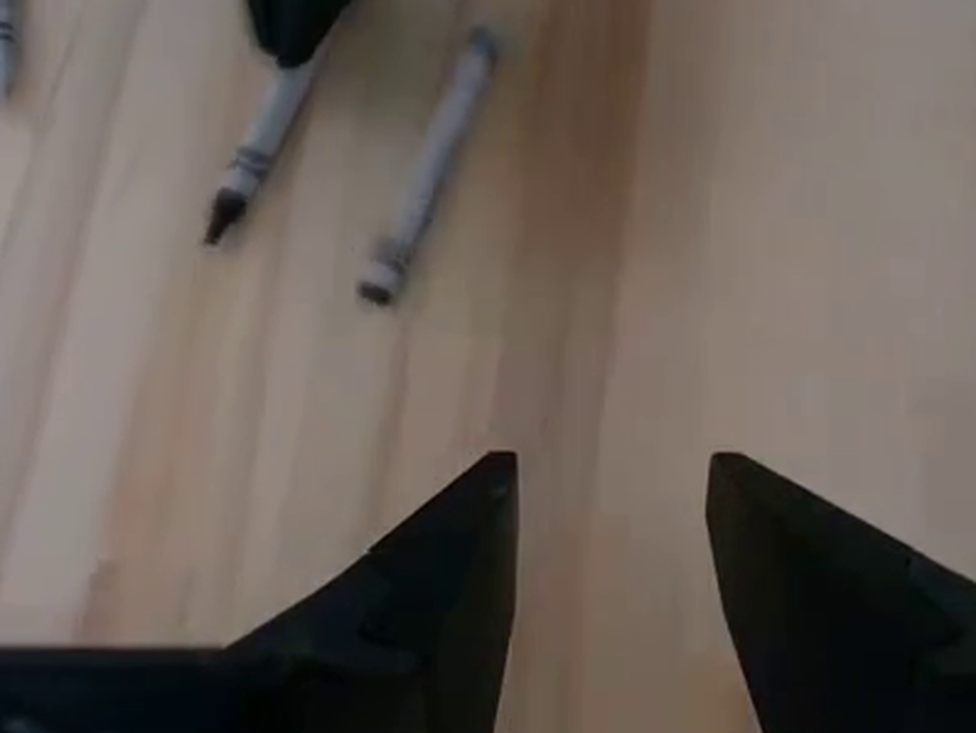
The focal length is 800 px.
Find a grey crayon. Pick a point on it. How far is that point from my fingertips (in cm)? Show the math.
Where the fingertips would meet: pixel (630, 494), depth ~ 11.0 cm
Grey crayon: pixel (394, 249), depth ~ 19.6 cm
Ahead = object depth - fingertip depth = 19.6 - 11.0 = 8.6 cm
Right of the fingertips ~ -5.0 cm
Down from the fingertips ~ -4.5 cm
Straight-line distance = sqrt(ahead**2 + right**2 + down**2) = sqrt(8.6**2 + (-5.0)**2 + (-4.5)**2) = 10.9 cm
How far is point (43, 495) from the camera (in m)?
0.19
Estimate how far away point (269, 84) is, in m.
0.21
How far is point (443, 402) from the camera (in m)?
0.19
